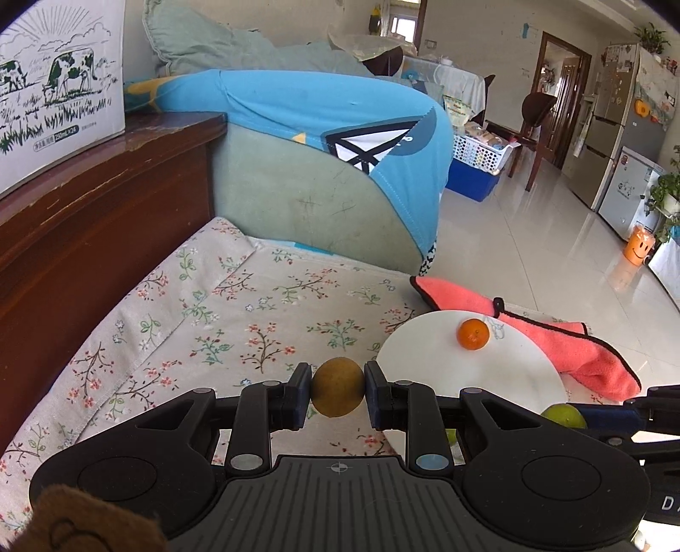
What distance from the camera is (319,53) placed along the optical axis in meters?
1.03

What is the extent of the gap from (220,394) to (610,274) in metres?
1.94

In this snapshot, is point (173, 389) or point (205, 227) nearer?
point (173, 389)

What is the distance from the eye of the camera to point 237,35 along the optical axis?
669mm

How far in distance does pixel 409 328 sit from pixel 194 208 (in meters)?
0.31

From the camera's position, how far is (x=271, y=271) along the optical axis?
38.9 centimetres

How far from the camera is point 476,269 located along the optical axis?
1066 millimetres

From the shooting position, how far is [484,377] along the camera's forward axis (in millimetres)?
284

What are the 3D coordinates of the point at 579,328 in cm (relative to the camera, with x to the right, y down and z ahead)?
(30.7, 4.5, 32.2)

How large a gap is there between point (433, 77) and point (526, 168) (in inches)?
44.04

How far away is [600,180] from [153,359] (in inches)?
129.45

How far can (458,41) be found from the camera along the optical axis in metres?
3.08

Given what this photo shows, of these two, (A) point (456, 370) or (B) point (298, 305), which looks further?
(B) point (298, 305)

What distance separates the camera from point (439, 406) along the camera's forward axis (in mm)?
94

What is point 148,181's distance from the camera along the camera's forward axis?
0.892ft

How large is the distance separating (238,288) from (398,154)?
243 mm

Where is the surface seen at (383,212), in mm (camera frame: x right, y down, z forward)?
(53, -102, 388)

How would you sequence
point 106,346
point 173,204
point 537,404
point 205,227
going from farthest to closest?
point 205,227 → point 173,204 → point 537,404 → point 106,346

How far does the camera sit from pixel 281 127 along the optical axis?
0.35 m

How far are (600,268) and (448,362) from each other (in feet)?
5.48

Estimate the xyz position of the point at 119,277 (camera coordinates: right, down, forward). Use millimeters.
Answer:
(-223, -17, 263)

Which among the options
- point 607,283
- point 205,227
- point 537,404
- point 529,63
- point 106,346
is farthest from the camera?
point 529,63

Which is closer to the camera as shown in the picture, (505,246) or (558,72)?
(505,246)
